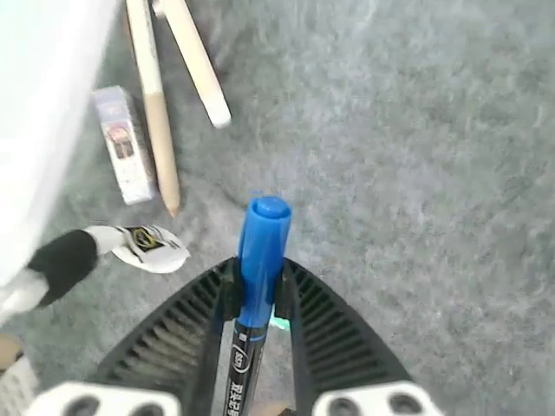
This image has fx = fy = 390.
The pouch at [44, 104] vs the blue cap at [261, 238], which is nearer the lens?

Checking the pouch at [44, 104] against the blue cap at [261, 238], the one with less depth is the blue cap.

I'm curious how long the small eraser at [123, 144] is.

At its longest, the small eraser at [123, 144] measures roughly 0.064 metres.

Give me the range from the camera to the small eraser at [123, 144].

The depth of the small eraser at [123, 144] is 0.214 metres.

